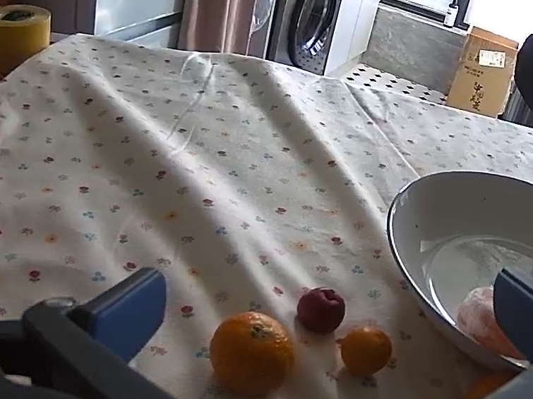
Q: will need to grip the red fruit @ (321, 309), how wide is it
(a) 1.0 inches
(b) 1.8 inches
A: a
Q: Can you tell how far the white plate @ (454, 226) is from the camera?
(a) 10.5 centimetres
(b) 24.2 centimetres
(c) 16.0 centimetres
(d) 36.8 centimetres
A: d
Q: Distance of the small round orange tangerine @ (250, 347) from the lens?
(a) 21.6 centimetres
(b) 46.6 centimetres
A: a
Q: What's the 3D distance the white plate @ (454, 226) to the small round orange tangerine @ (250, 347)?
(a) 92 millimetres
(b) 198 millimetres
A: b
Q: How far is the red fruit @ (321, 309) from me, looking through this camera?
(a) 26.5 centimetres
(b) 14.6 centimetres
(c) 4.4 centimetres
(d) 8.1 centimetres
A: a
